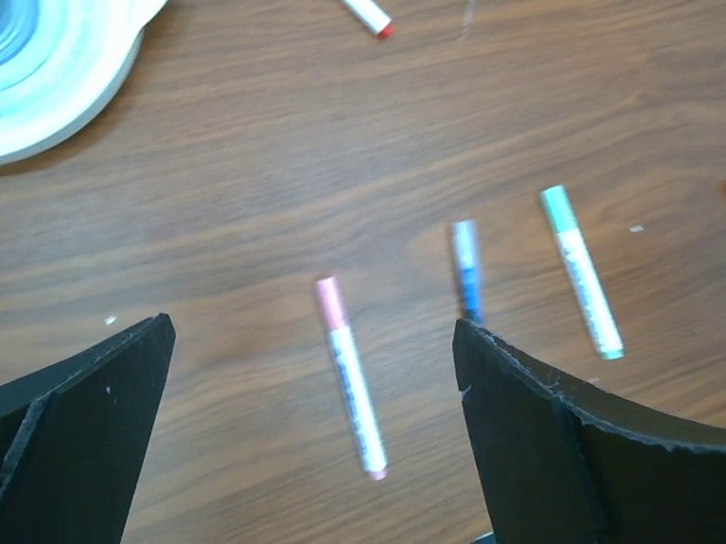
In image terms, which way, right or left, should the gripper shift to go from the blue pen at pixel column 466, row 245 over to the pink cap at pixel column 327, row 290? -> left
Which direction, left or right, do you sweep the blue pen at pixel column 466, row 245 to get it closer to the gripper, as the camera sees it? -> left
